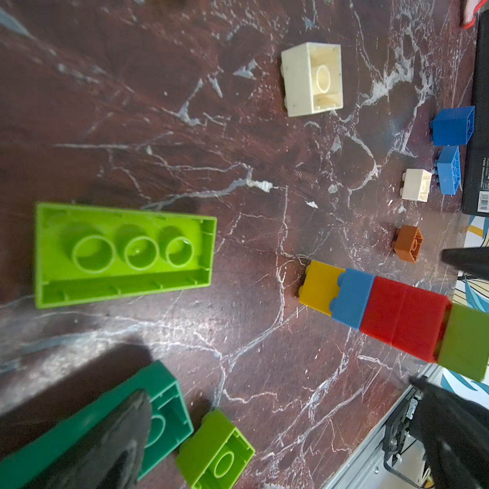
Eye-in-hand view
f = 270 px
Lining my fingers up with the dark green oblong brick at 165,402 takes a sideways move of 52 mm to the left.
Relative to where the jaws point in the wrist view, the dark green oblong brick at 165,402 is 24 mm down.
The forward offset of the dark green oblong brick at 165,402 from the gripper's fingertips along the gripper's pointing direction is 15 mm.
